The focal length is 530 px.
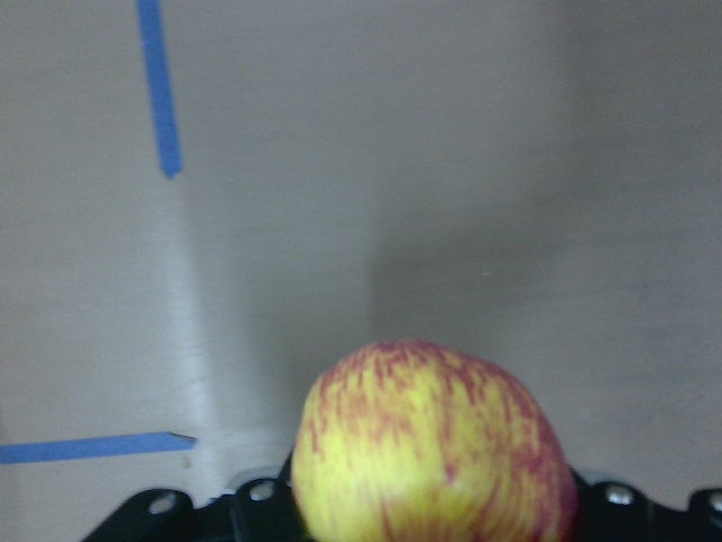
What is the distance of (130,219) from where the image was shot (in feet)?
0.74

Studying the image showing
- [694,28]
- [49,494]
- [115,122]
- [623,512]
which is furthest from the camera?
[49,494]

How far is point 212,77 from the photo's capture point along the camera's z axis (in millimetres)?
212

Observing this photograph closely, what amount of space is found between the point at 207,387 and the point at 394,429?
0.16 metres

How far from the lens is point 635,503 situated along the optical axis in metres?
0.10

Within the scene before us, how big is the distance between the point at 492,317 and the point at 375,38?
122 mm

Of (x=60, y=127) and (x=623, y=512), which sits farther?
(x=60, y=127)

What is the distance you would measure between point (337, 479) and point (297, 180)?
14.1cm

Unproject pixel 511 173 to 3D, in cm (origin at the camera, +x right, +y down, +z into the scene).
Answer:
(5.6, -3.9, 21.0)

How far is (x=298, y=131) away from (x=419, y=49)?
0.188 ft

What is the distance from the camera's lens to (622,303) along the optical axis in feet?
0.71

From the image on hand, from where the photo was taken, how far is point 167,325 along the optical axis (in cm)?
23.4

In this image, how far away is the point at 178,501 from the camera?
107 millimetres

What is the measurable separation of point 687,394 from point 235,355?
0.20m

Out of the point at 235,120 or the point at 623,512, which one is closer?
the point at 623,512

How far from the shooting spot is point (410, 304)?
224 mm

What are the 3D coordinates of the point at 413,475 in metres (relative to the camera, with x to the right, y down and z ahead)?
(0.008, 0.038, 0.098)

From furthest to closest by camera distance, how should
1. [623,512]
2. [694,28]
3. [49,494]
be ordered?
[49,494] > [694,28] > [623,512]

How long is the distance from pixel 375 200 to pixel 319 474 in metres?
0.13

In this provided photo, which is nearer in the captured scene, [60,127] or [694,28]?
[694,28]

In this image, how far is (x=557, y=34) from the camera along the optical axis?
196 millimetres

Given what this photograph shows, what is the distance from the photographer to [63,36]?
8.38 inches

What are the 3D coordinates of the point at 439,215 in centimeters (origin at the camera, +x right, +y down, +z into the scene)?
(2.8, -2.3, 21.5)
